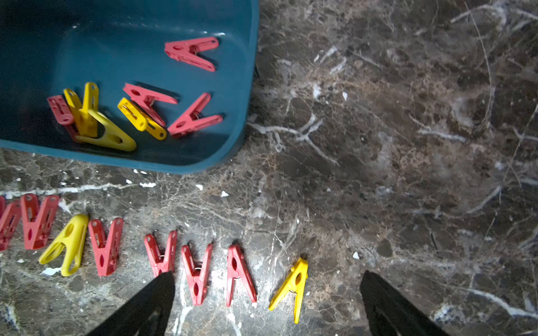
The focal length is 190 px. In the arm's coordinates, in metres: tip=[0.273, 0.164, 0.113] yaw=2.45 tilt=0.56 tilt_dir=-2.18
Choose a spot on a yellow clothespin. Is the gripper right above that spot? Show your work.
Yellow clothespin: at (70, 239)
Where the gripper would land: (272, 234)
Error right in the image ≈ -0.209 m
Error up in the image ≈ -0.007 m
Image right, in the arm's axes = (cos(yaw), sin(yaw)) = (cos(2.45), sin(2.45)) = (-0.770, 0.638)
Image up, in the arm's axes = (-sin(yaw), cos(yaw)) = (-0.638, -0.770)
Move = error right × image right + error up × image up = -0.209 × (-0.770, 0.638) + (-0.007) × (-0.638, -0.770) = (0.165, -0.128) m
New position = tip + move = (0.273, 0.164) + (0.165, -0.128) = (0.438, 0.036) m
Distance to move = √(0.165² + (-0.128)²) = 0.209 m
Lined up (within 0.02 m)? 0.209 ≥ 0.02, so no
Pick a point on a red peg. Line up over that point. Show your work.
Red peg: at (238, 271)
Where the gripper would land: (272, 234)
Error right in the image ≈ -0.034 m
Error up in the image ≈ -0.032 m
Image right, in the arm's axes = (cos(yaw), sin(yaw)) = (cos(2.45), sin(2.45)) = (-0.770, 0.638)
Image up, in the arm's axes = (-sin(yaw), cos(yaw)) = (-0.638, -0.770)
Move = error right × image right + error up × image up = -0.034 × (-0.770, 0.638) + (-0.032) × (-0.638, -0.770) = (0.047, 0.003) m
New position = tip + move = (0.273, 0.164) + (0.047, 0.003) = (0.320, 0.167) m
Distance to move = √(0.047² + 0.003²) = 0.047 m
Lined up already (within 0.02 m)? 0.047 ≥ 0.02, so no
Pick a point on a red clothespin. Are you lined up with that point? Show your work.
Red clothespin: at (182, 50)
Where the gripper would land: (272, 234)
Error right in the image ≈ -0.097 m
Error up in the image ≈ 0.180 m
Image right, in the arm's axes = (cos(yaw), sin(yaw)) = (cos(2.45), sin(2.45)) = (-0.770, 0.638)
Image up, in the arm's axes = (-sin(yaw), cos(yaw)) = (-0.638, -0.770)
Move = error right × image right + error up × image up = -0.097 × (-0.770, 0.638) + 0.180 × (-0.638, -0.770) = (-0.040, -0.200) m
New position = tip + move = (0.273, 0.164) + (-0.040, -0.200) = (0.233, -0.036) m
Distance to move = √((-0.040)² + (-0.200)²) = 0.204 m
Lined up (within 0.02 m)? 0.204 ≥ 0.02, so no
